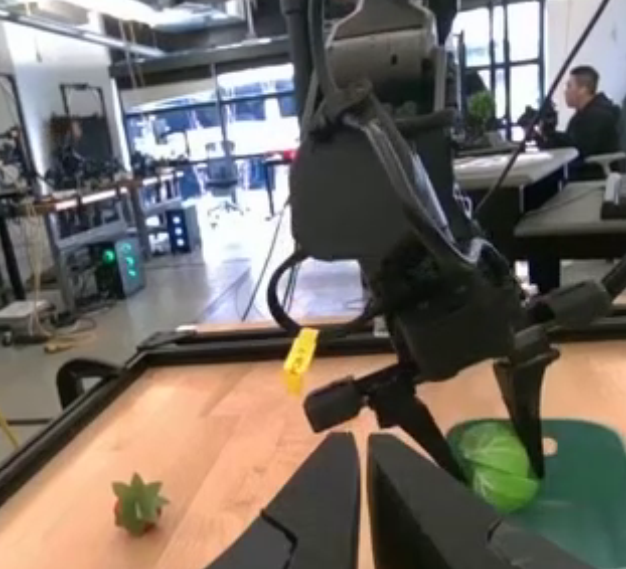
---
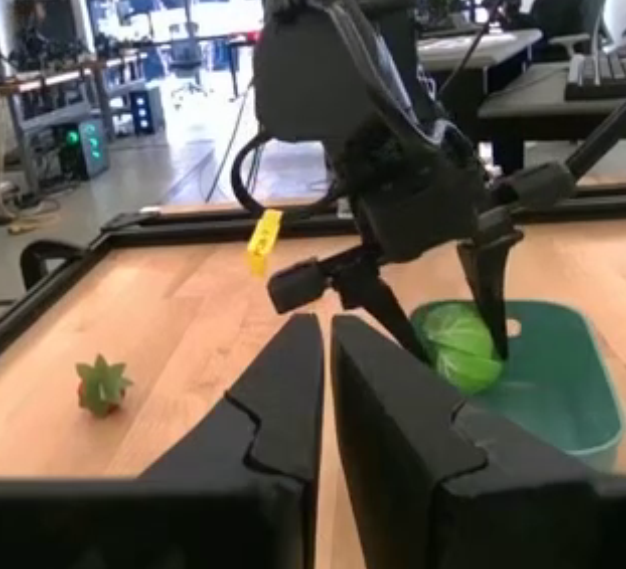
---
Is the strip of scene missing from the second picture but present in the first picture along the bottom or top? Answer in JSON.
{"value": "top"}

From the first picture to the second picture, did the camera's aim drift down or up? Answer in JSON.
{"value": "down"}

